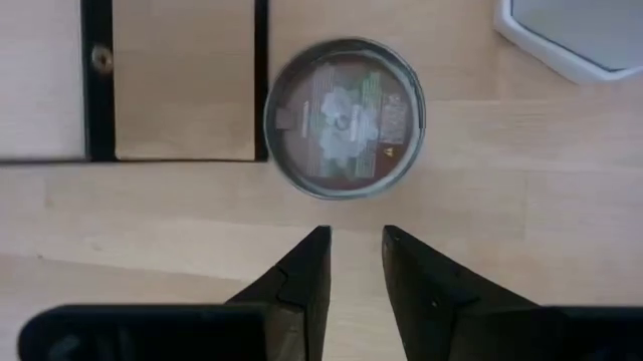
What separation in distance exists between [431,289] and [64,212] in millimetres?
352

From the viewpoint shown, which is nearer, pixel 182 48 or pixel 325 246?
pixel 325 246

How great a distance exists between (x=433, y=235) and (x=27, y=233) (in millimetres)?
373

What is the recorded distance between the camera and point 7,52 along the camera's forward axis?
0.12 m

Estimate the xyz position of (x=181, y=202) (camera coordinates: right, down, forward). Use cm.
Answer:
(-12.0, 1.6, 27.2)

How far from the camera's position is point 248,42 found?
25.2 centimetres

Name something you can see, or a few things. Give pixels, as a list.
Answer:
- clear glass jar (345, 118)

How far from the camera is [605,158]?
0.673ft

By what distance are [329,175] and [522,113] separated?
14.4 centimetres

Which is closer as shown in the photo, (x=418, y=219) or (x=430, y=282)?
(x=430, y=282)

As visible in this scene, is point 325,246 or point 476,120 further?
point 476,120

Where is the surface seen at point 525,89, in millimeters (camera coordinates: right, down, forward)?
(134, -62, 213)

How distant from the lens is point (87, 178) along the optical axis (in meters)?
0.29

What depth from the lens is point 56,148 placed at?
4.48 inches

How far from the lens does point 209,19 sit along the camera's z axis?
0.26 meters

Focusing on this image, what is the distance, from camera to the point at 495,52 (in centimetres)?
21.5

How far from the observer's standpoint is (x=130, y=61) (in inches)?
10.83

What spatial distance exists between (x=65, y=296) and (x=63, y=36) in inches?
11.60
